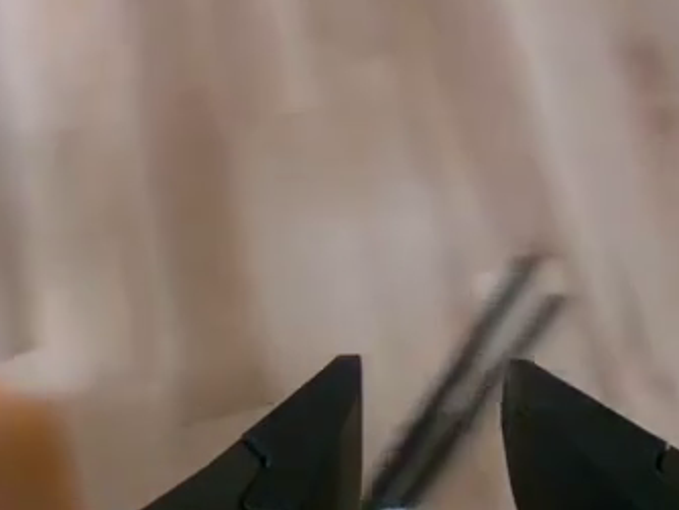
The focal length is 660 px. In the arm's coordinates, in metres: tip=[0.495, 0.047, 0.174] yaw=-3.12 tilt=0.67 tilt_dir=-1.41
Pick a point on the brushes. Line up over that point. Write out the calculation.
Brushes: at (464, 393)
Spot straight below the gripper: (447, 455)
Gap right in the picture ≈ 0.008 m
Gap up in the picture ≈ 0.024 m
Picture right, in the arm's axes = (cos(yaw), sin(yaw)) = (cos(-3.12), sin(-3.12)) = (-1.000, -0.022)
Picture up, in the arm's axes = (-sin(yaw), cos(yaw)) = (0.022, -1.000)
Move = gap right · picture right + gap up · picture up = 0.008 · (-1.000, -0.022) + 0.024 · (0.022, -1.000) = (-0.007, -0.024) m
New position = tip + move = (0.495, 0.047) + (-0.007, -0.024) = (0.488, 0.023) m
Length of the move = √((-0.007)² + (-0.024)²) = 0.025 m
Lined up already (within 0.02 m)? 0.025 ≥ 0.02, so no
